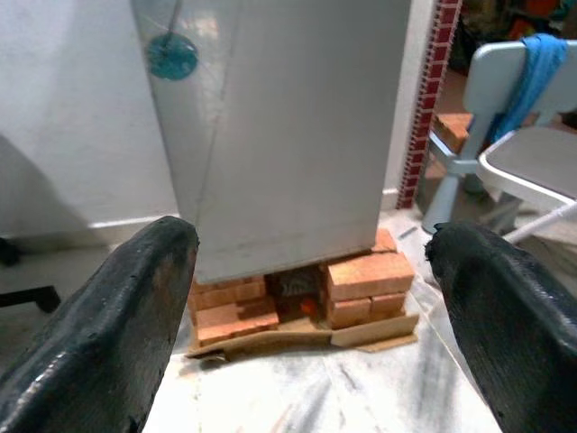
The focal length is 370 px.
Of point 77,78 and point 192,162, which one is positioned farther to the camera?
point 77,78

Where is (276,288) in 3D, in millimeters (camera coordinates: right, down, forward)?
(-36, 219, 1064)

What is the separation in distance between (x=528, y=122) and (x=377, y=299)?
696mm

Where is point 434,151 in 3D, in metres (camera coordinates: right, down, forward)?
(0.499, -0.212, 1.247)

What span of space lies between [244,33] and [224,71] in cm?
6.4

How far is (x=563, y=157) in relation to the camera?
882 millimetres

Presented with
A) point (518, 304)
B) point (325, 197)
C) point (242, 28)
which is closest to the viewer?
point (518, 304)

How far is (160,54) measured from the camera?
0.530 meters

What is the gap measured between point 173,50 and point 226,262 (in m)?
0.439

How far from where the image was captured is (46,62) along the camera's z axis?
0.924 metres

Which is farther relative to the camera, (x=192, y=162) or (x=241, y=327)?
(x=241, y=327)

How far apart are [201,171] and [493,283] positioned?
625 millimetres

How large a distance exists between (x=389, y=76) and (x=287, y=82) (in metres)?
0.197

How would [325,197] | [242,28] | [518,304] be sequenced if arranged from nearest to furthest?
1. [518,304]
2. [242,28]
3. [325,197]

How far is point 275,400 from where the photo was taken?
831mm

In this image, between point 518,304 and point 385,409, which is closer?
point 518,304

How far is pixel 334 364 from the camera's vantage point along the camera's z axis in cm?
89.7

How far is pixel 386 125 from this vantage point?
0.731 meters

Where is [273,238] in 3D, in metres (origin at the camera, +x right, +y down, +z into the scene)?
(-0.033, 0.057, 0.804)

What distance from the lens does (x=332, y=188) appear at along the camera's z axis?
780 mm

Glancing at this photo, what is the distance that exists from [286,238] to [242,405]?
39.1 centimetres

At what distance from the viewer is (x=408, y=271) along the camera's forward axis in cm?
88.2

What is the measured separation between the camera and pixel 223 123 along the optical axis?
24.35 inches
